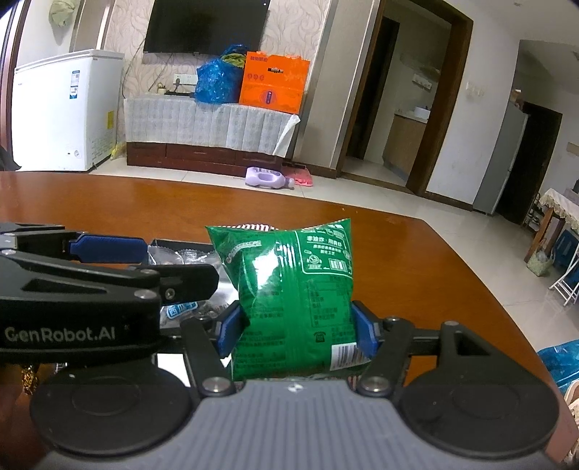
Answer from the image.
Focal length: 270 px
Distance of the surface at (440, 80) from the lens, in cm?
The camera is 207.9 centimetres from the surface at (440, 80).
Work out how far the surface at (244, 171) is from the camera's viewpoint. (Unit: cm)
181.6 centimetres or so.
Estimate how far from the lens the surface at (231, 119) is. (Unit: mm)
Its depth is about 1589 millimetres.
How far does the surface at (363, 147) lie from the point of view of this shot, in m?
Roughly 3.379 metres.
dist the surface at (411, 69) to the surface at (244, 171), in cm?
That's roughly 285.1 centimetres.
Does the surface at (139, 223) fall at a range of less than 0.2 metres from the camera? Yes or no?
No
